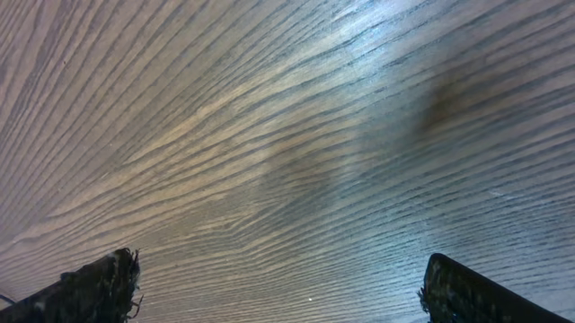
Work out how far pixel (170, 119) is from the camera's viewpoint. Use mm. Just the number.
189

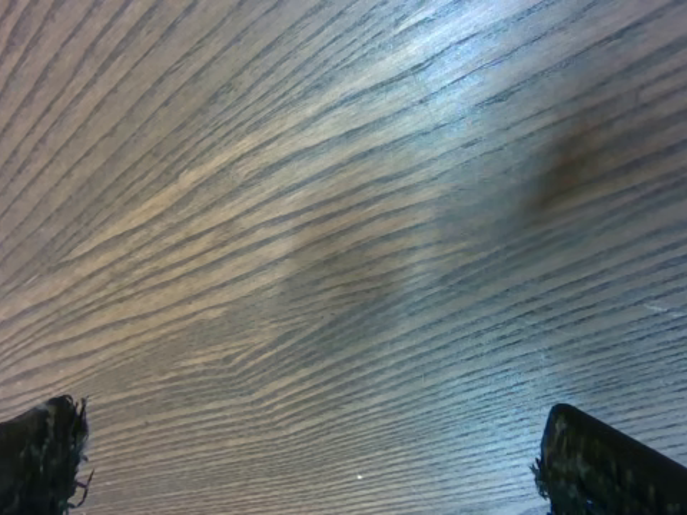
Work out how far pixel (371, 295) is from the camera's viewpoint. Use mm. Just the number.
166

